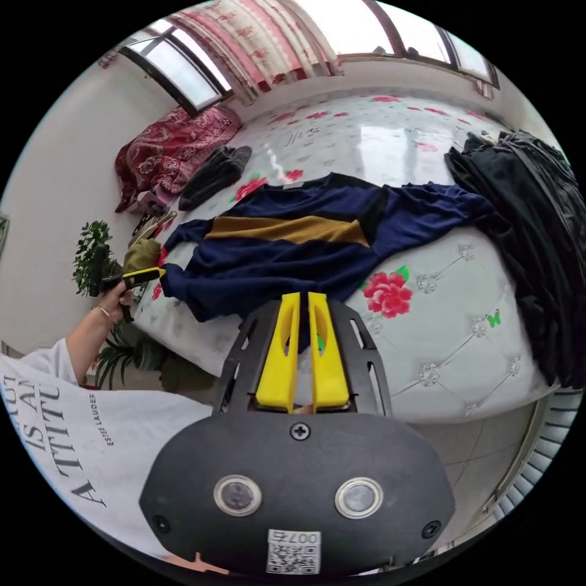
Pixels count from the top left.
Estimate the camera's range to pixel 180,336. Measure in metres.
approximately 0.507 metres

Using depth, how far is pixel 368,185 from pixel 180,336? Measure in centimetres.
approximately 76.4 centimetres

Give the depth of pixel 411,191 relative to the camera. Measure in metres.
approximately 0.324 metres

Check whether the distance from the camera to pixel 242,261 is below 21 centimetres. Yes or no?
no

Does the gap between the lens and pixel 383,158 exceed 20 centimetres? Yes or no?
yes

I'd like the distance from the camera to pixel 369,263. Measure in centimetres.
approximately 33.7 centimetres

